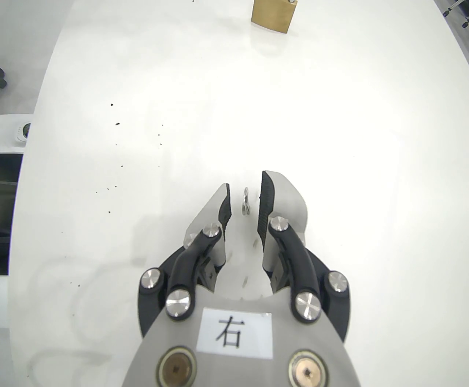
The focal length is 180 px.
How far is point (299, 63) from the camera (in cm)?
18.4
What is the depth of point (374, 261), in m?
0.143
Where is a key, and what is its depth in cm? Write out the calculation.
Position in the image: (245, 205)
Opposite edges: (246, 187), (246, 214)
Apparent span = 214 - 187 = 27 px
Physical span ≈ 2.3 cm
Distance = focal length × physical span / apparent span = 180 × 2.3 / 27 = 15.3 cm
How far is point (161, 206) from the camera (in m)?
0.141
